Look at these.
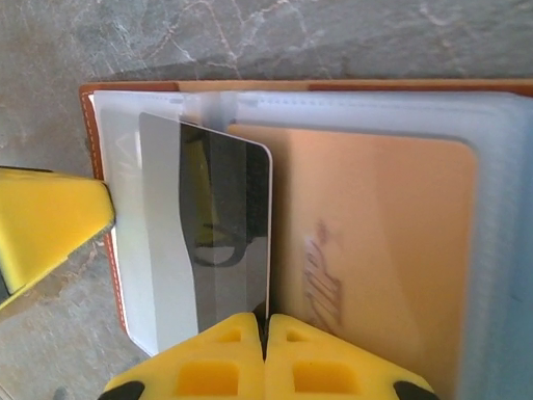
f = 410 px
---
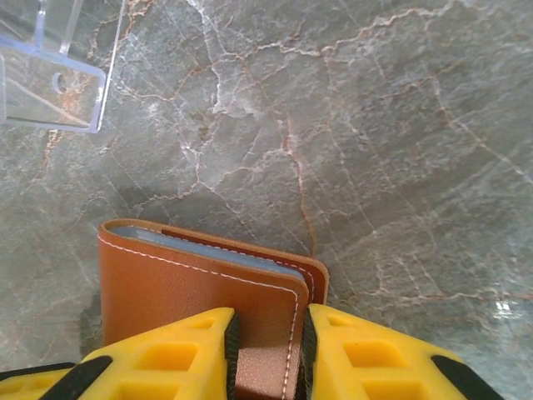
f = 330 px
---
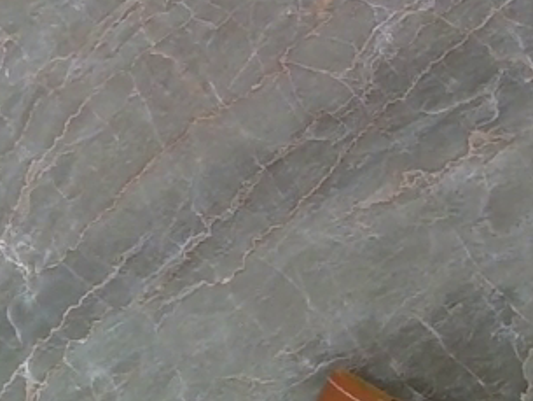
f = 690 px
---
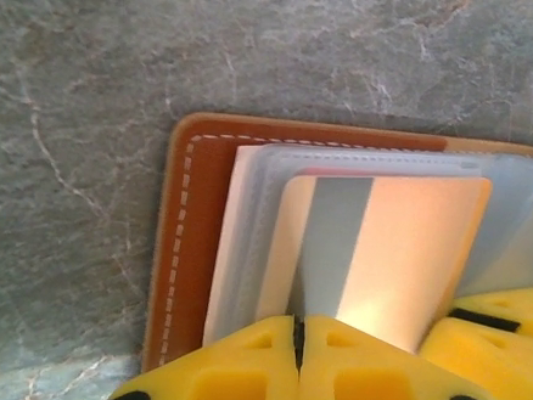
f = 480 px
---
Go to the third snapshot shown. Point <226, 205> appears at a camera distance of 228 mm.
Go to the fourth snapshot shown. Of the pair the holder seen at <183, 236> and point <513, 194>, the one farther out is point <513, 194>.
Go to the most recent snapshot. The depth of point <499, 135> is 112 mm.
